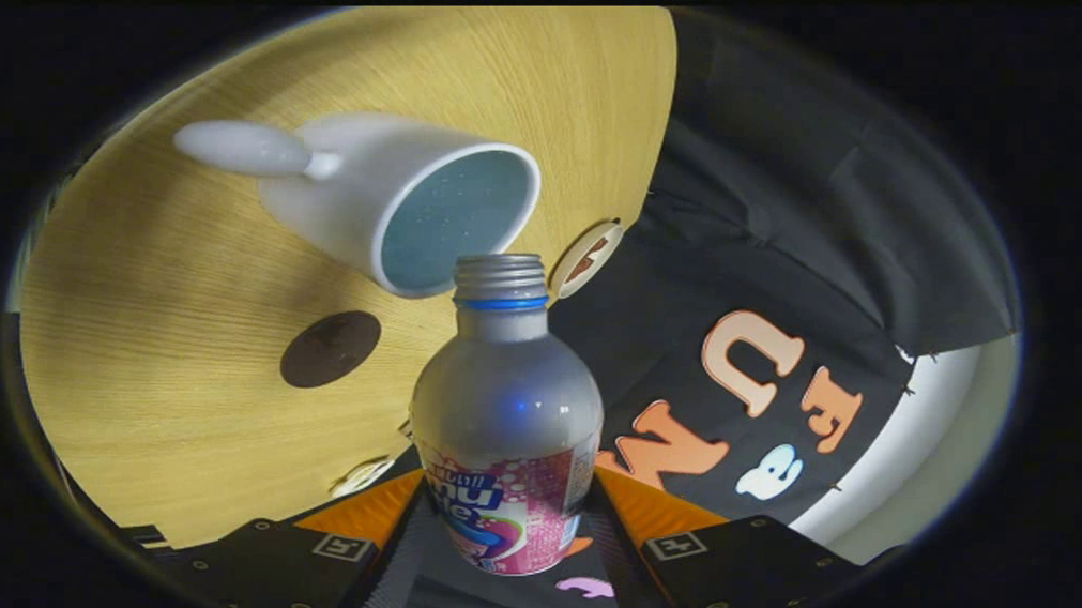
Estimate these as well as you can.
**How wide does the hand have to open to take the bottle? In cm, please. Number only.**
6.2

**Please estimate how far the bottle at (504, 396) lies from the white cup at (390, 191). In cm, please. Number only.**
7.7

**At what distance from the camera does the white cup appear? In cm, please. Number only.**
9.0

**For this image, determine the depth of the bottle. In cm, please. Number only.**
9.7

